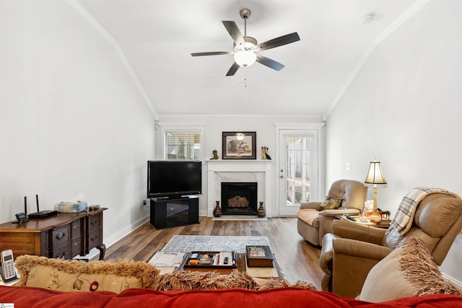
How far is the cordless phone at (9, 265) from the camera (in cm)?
122.5
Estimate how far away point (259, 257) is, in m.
1.897
